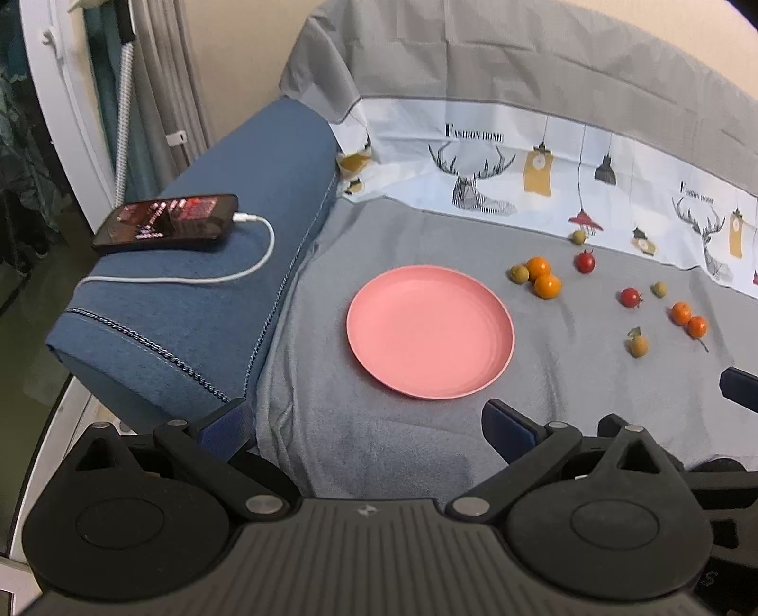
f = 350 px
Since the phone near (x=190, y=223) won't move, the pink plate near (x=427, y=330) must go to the left in the image to meet it.
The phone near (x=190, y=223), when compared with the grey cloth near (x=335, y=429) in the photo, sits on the left.
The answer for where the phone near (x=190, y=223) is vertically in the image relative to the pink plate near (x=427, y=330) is up.
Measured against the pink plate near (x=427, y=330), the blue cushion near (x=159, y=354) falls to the left in the image.
